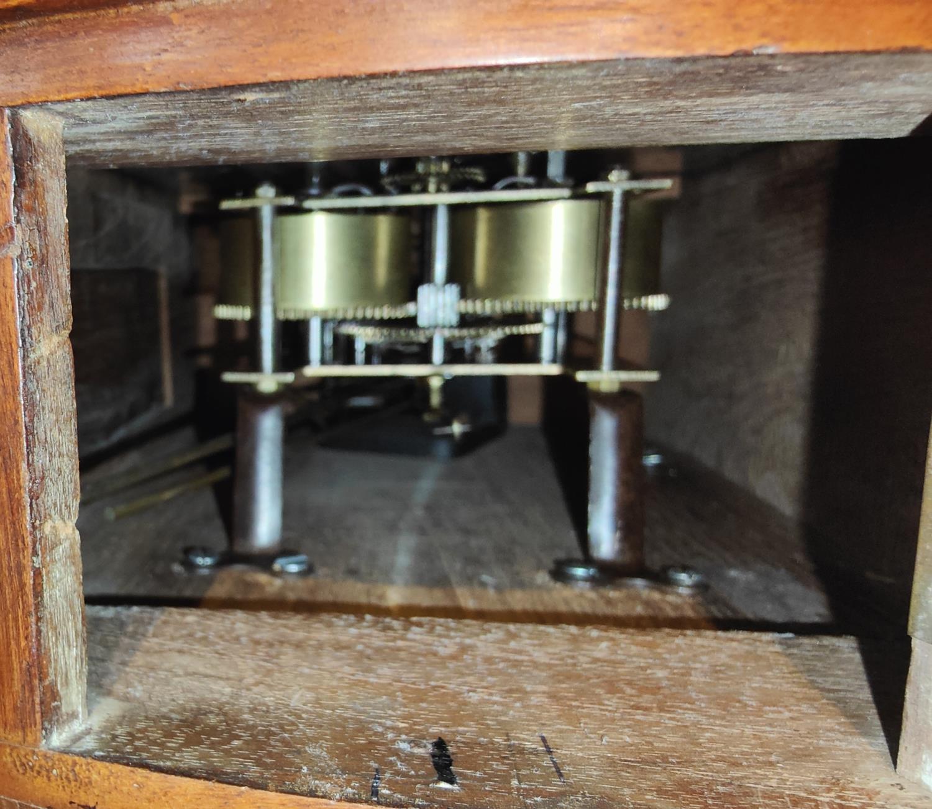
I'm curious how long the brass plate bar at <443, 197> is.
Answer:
Around 102 mm, longest side.
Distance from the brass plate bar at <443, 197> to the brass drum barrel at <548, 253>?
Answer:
28 mm
